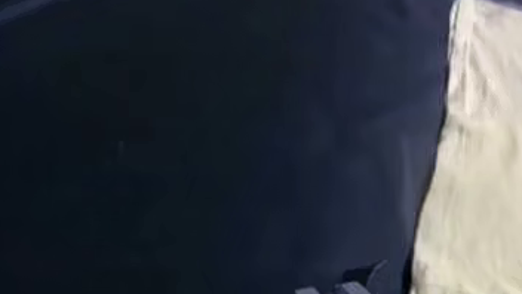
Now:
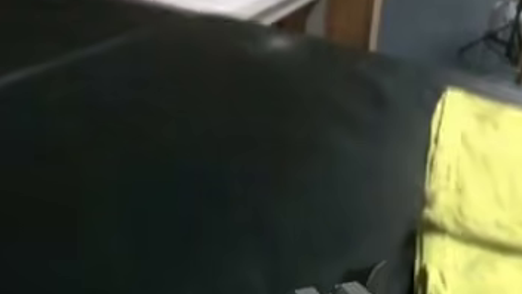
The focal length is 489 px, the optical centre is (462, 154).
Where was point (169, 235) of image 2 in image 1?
[257, 91]
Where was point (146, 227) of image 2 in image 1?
[239, 85]
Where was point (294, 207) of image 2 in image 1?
[343, 80]
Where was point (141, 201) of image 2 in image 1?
[231, 67]
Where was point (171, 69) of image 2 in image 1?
out of view
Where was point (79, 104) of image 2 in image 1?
out of view
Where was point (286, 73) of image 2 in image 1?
out of view
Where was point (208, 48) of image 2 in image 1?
out of view
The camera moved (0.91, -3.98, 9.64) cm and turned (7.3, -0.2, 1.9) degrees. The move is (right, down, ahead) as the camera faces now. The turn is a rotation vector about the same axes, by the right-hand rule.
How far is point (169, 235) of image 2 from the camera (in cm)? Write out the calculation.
Same point in image 1: (257, 91)
Lens distortion: small
Without the rotation = (257, 91) rotated by (-7.3, 0.2, -1.9) degrees = (260, 160)
Disparity in x = 260 − 169 = 91 px
Pixels from centre = 260 − 462 = -202 px
Depth = (focal length × move right − pixels from centre × move ahead) / disparity = (489 × 0.91 − (-202) × 9.64) / 91 = (444.99 − (-1947.28)) / 91 = 2392.27 / 91 = 26.3 cm
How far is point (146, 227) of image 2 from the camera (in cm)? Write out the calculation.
Same point in image 1: (239, 85)
Lens distortion: small
Without the rotation = (239, 85) rotated by (-7.3, 0.2, -1.9) degrees = (242, 155)
Disparity in x = 242 − 146 = 96 px
Pixels from centre = 242 − 462 = -220 px
Depth = (focal length × move right − pixels from centre × move ahead) / disparity = (489 × 0.91 − (-220) × 9.64) / 96 = (444.99 − (-2120.8)) / 96 = 2565.79 / 96 = 26.7 cm
